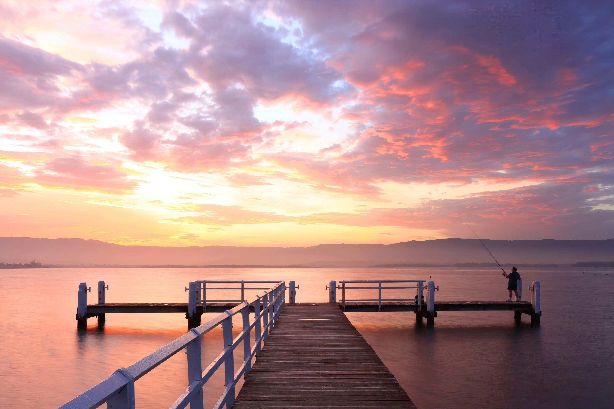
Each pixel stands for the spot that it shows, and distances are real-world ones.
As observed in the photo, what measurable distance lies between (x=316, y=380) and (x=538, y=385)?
1008 centimetres

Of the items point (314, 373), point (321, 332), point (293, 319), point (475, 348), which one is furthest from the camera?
point (475, 348)

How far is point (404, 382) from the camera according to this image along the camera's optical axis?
14.0 m

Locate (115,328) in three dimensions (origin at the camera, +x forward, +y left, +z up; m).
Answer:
(23.41, 10.57, -6.87)

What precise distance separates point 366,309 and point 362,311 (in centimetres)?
19

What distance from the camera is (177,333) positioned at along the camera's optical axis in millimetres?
22812

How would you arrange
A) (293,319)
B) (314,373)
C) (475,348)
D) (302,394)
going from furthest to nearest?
(475,348), (293,319), (314,373), (302,394)

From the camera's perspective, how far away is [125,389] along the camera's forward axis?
2369mm

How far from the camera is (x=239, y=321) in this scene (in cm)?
2892

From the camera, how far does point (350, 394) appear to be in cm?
615

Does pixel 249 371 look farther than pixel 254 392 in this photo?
Yes

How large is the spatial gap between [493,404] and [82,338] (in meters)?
18.6

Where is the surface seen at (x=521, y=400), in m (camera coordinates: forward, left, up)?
(11.89, -6.00, -5.49)

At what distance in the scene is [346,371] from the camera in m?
7.40

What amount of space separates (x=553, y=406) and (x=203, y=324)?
11623 mm

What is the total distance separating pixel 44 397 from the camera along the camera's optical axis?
13594 mm

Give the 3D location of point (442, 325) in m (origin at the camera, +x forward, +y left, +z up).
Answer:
(24.80, -7.92, -7.06)

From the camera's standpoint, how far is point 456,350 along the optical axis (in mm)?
17953

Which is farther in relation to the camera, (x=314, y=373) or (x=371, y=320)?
(x=371, y=320)

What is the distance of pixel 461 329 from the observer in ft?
76.2

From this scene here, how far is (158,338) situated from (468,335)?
1568cm

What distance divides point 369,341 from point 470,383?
7398 mm

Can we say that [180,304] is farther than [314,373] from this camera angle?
Yes
